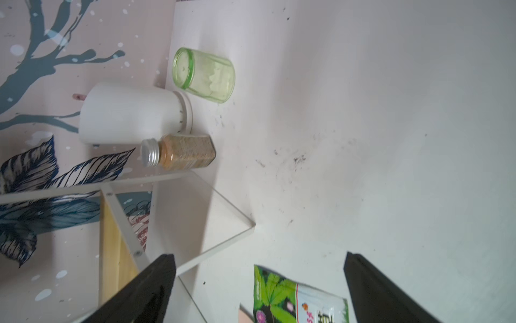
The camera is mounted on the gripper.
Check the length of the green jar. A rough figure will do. ~99 mm
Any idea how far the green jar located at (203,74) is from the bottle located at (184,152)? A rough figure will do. ~120 mm
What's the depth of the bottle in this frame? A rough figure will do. ~304 mm
